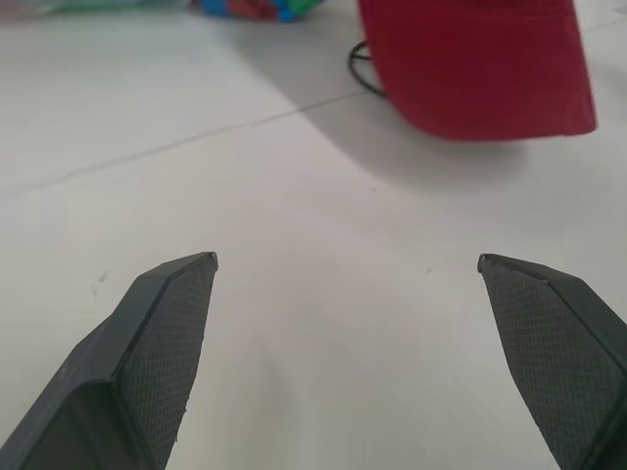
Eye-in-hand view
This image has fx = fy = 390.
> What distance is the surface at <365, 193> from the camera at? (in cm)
27.3 centimeters
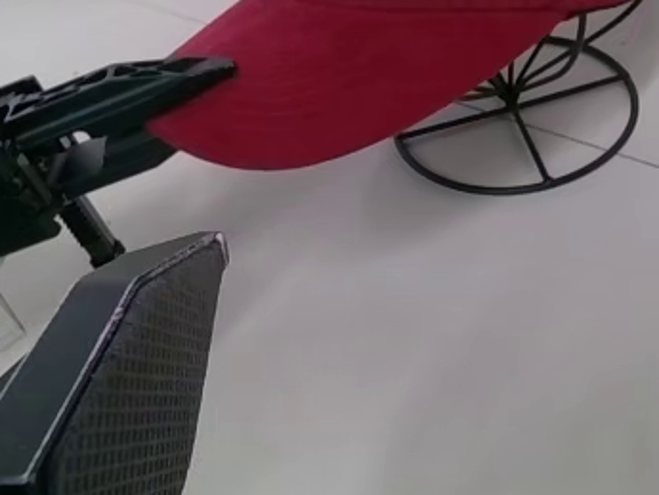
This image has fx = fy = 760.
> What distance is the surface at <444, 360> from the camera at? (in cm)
30.3 centimeters
